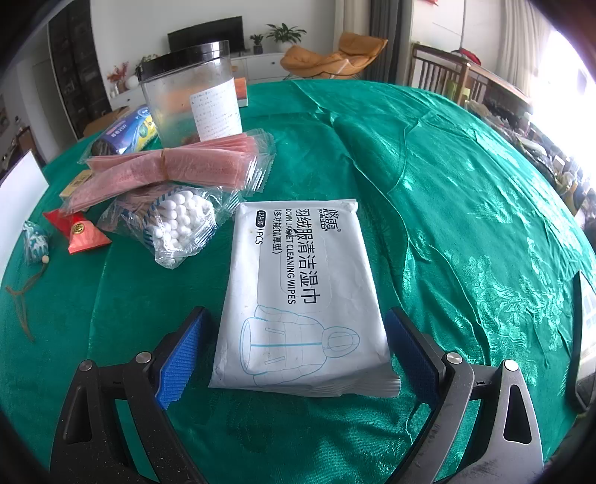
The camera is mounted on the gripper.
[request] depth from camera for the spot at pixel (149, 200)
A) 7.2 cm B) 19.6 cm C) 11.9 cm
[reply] C
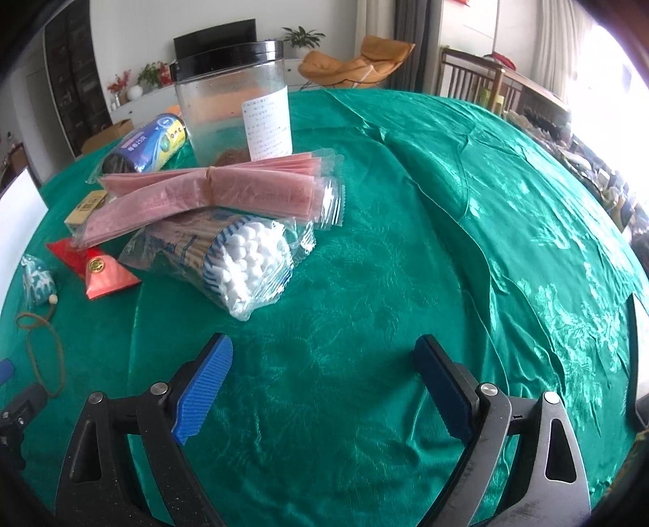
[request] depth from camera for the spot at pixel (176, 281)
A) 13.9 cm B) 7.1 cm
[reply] A
